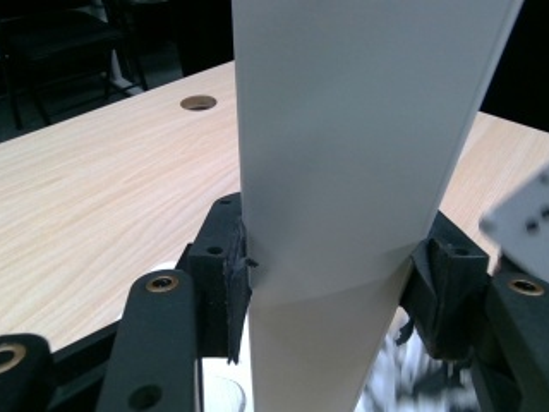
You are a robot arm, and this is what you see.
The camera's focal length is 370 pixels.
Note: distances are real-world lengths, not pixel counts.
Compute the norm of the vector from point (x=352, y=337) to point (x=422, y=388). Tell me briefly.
The Euclidean distance from point (x=352, y=337) to point (x=422, y=388) measures 12.8 centimeters.

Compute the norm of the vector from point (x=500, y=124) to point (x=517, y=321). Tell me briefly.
The Euclidean distance from point (x=500, y=124) to point (x=517, y=321) measures 51.2 centimeters.

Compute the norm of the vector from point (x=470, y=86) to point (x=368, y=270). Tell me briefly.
The Euclidean distance from point (x=470, y=86) to point (x=368, y=270) measures 4.5 centimeters.

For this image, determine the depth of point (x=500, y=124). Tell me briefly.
The distance between the lens and point (x=500, y=124) is 48.1 centimeters.

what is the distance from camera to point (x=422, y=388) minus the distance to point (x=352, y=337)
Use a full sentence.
The difference in camera distance, point (x=422, y=388) minus point (x=352, y=337), is 9.5 centimeters.

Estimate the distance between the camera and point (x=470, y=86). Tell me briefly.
Point (x=470, y=86) lies at roughly 6.0 centimeters from the camera.

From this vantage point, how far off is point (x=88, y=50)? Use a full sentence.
From the viewpoint of this photo, point (x=88, y=50) is 133.7 centimeters away.

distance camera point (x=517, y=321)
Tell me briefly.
The depth at point (x=517, y=321) is 5.9 centimeters.

